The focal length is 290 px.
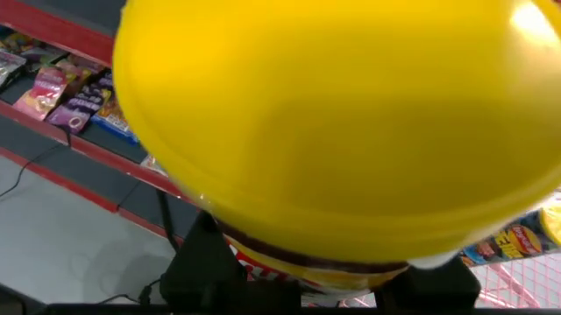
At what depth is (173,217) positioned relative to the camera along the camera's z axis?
3.547 ft

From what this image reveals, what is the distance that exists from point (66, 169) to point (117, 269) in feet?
1.510

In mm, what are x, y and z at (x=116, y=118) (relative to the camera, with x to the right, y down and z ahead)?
(-449, -110, 780)

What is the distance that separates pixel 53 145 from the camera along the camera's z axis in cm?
120.3

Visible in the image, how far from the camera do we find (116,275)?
3.506ft

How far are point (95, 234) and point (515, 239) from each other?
130.1 cm

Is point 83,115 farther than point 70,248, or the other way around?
point 70,248

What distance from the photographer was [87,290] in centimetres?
104.4

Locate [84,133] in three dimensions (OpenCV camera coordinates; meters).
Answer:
(-0.538, -0.070, 0.784)

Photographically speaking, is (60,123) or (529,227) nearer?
(529,227)

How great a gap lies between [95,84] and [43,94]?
139mm

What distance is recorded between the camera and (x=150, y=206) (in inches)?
43.43

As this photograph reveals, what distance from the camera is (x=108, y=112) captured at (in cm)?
79.0

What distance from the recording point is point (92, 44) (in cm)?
37.6

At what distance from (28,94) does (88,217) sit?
0.531 meters

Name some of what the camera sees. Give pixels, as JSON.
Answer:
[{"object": "yellow lid", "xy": [351, 114]}]

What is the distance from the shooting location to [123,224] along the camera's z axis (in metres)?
1.145
